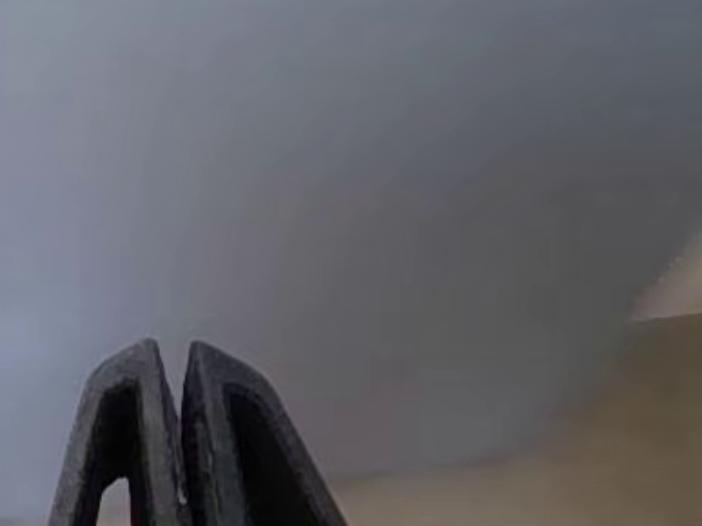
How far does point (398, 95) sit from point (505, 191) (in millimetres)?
112

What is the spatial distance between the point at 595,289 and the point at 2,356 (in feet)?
1.155

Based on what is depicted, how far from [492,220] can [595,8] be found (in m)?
0.154

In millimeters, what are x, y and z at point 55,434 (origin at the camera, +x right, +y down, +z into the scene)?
(-197, 113, 764)

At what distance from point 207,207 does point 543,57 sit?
0.526ft

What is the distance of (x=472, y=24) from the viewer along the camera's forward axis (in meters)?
0.505

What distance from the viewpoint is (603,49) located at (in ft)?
1.778

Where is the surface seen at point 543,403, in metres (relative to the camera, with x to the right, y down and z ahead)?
(0.135, 0.105, 0.908)

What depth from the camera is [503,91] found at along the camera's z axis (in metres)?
0.550

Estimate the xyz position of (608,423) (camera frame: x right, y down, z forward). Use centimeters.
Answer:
(21.7, 14.3, 109.2)

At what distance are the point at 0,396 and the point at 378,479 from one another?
0.430 meters

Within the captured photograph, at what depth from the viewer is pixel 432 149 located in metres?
0.576

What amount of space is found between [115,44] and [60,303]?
203 mm

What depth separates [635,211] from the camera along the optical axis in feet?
2.199

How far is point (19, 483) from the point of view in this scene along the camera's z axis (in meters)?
0.837

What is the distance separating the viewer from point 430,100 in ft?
1.777

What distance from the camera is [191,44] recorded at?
0.471 metres

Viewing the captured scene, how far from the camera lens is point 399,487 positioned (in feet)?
3.423
